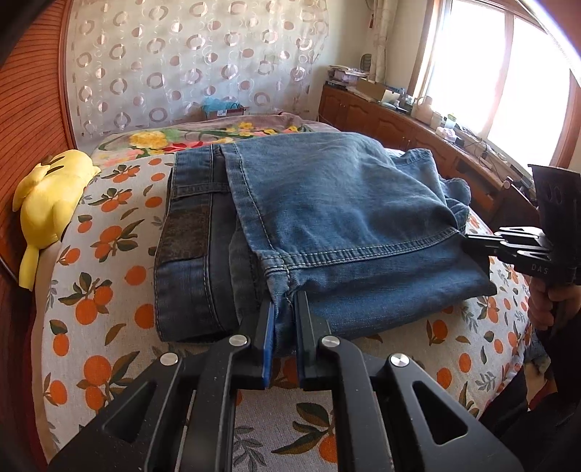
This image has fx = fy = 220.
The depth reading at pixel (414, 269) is one hundred forty-four millimetres.
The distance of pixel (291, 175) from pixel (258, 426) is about one hundred seventy-nine millimetres.
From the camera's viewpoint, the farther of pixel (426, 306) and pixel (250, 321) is pixel (426, 306).
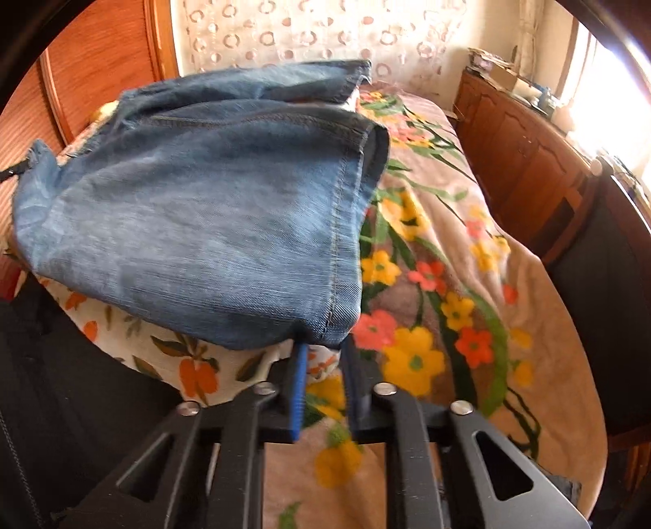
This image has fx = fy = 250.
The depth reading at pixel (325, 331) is one hundred sixteen millimetres.
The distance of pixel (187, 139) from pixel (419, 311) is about three hundred eighty-three millimetres.
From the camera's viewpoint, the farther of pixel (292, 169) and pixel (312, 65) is pixel (312, 65).
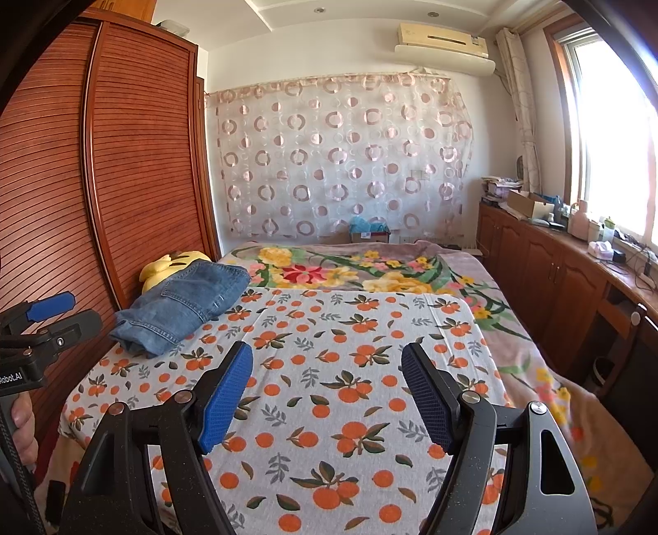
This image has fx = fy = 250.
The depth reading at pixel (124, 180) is six hundred fifteen millimetres.
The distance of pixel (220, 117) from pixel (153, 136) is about eight hundred seventy-nine millimetres.
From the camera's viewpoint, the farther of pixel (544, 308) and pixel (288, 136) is pixel (288, 136).
